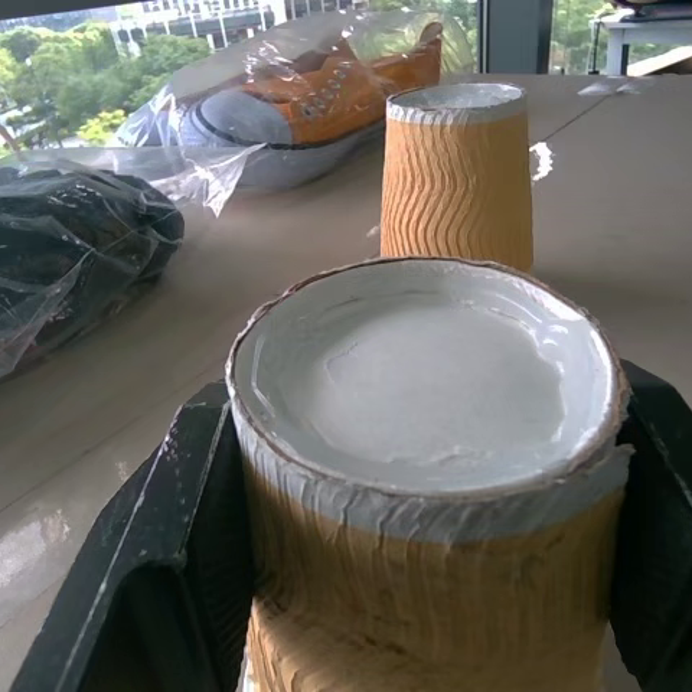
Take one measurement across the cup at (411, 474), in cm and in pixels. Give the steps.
True size ≈ 4.6 cm
Edges: (245, 474), (627, 474)
Size in pixels = 627 - 245 = 382 px
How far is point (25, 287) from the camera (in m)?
0.197
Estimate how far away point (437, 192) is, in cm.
19.5
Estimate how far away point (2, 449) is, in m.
0.187
